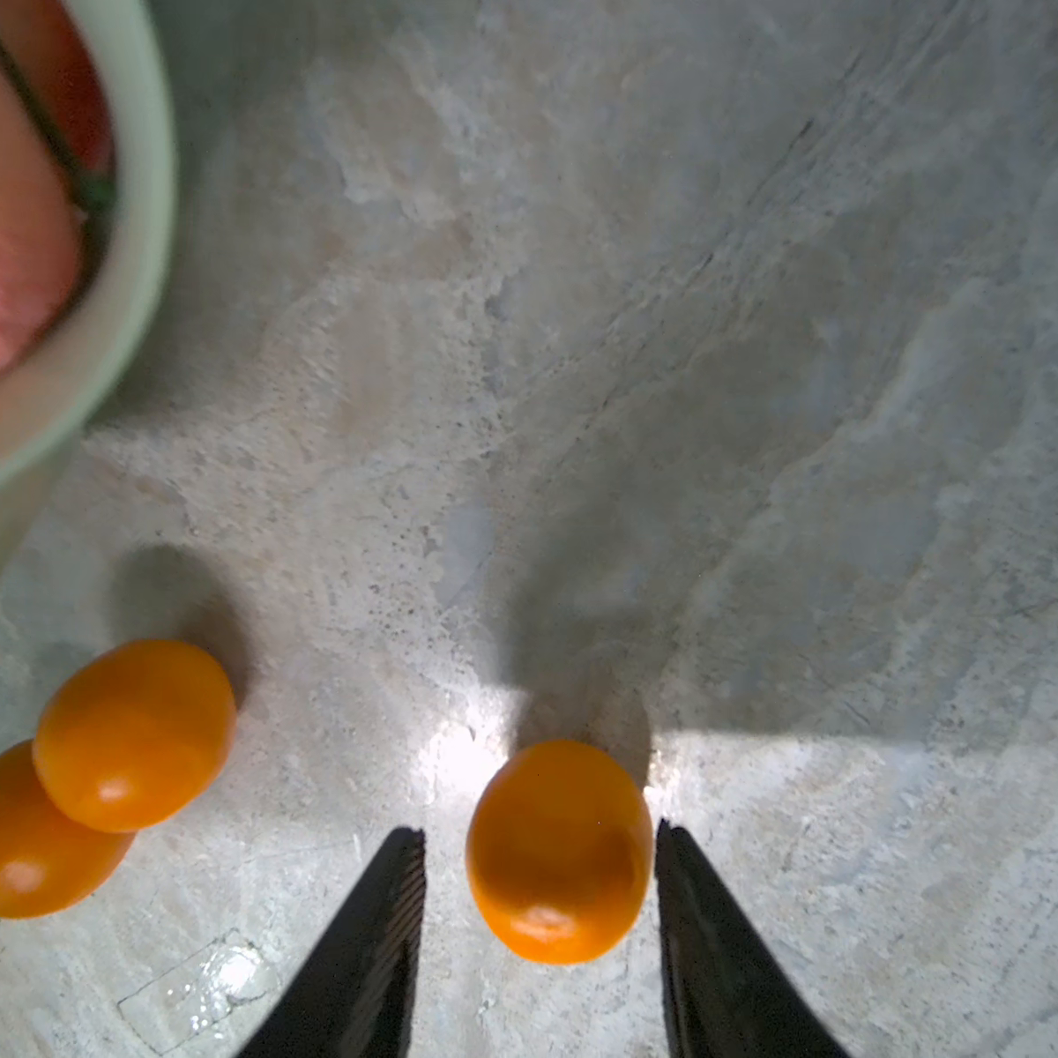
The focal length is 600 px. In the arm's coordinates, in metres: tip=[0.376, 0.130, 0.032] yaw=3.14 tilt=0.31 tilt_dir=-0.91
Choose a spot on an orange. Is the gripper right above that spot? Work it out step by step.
Orange: pixel (560, 828)
Where the gripper would land: (527, 861)
Gap right in the picture ≈ 0.005 m
Gap up in the picture ≈ 0.004 m
Picture right, in the arm's axes = (cos(yaw), sin(yaw)) = (cos(3.14), sin(3.14)) = (-1.000, 0.002)
Picture up, in the arm's axes = (-sin(yaw), cos(yaw)) = (-0.002, -1.000)
Move = gap right · picture right + gap up · picture up = 0.005 · (-1.000, 0.002) + 0.004 · (-0.002, -1.000) = (-0.005, -0.004) m
Target = tip + move = (0.376, 0.130) + (-0.005, -0.004) = (0.371, 0.126) m
Length of the move = √((-0.005)² + (-0.004)²) = 0.006 m
Lined up (within 0.02 m)? 0.006 < 0.02, so yes
